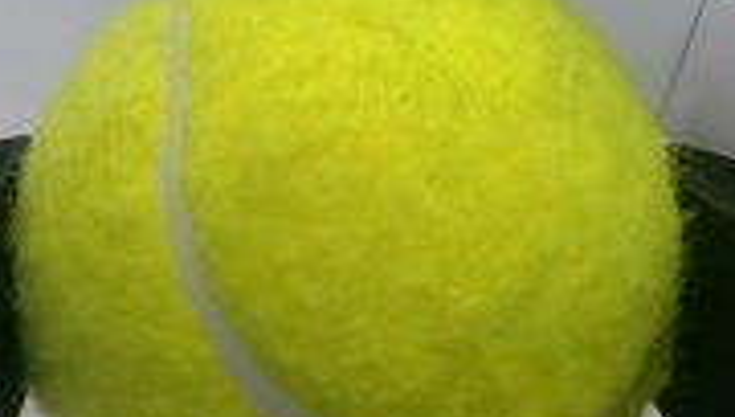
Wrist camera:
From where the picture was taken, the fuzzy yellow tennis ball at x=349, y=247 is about 3 inches away.
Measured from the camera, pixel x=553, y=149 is 3 inches away.
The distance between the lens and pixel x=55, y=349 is 3 inches.
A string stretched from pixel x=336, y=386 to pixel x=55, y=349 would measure 1 inch.
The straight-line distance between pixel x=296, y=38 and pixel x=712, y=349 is 2 inches.
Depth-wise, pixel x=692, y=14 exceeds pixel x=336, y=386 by 14 inches.
